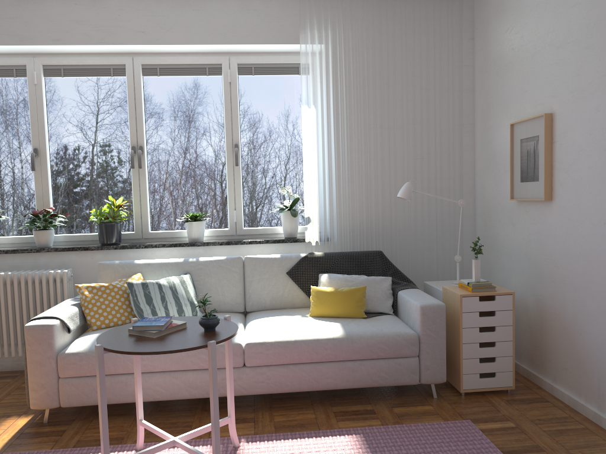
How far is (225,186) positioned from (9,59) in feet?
6.31

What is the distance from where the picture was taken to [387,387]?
3439 mm

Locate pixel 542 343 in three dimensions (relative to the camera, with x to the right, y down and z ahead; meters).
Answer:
(1.53, 0.68, 3.35)

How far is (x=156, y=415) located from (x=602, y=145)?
9.46 ft

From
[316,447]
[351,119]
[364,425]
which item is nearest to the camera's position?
[316,447]

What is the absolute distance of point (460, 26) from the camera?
409 centimetres

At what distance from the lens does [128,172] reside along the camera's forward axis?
4.27 meters

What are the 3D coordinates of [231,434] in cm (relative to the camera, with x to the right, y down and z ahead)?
(-36, 100, 264)

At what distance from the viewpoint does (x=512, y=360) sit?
325 cm

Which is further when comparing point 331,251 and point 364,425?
point 331,251

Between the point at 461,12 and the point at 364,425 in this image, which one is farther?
the point at 461,12

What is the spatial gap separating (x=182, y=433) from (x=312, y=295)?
1.19m

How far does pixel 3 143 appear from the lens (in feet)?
13.7

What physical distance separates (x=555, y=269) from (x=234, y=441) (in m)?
2.12

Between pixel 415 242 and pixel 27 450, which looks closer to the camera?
pixel 27 450

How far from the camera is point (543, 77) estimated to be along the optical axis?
10.6 feet

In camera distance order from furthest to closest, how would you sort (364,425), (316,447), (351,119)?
(351,119), (364,425), (316,447)

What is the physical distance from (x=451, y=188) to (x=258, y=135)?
64.0 inches

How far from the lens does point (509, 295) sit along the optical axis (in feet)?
10.5

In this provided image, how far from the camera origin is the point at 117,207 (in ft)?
13.4

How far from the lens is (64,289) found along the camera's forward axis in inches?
150

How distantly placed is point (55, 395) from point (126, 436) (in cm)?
50

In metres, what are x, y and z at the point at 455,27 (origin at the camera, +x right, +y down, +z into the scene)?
(1.19, -1.64, 4.11)
